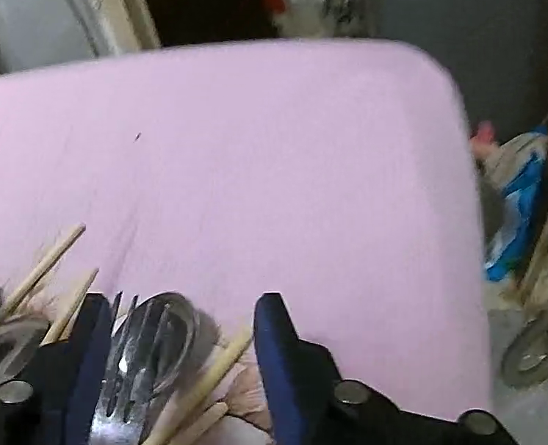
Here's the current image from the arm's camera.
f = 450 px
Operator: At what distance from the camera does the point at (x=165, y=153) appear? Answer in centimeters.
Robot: 22.7 centimeters
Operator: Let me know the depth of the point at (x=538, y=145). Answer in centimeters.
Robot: 81.9 centimeters
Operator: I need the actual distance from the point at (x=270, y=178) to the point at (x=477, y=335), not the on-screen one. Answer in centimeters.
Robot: 11.2 centimeters
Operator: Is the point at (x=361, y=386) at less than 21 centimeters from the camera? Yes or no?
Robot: Yes
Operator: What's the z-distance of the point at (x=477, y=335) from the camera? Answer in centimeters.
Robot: 13.8 centimeters
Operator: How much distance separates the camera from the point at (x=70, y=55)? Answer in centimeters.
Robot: 60.6 centimeters
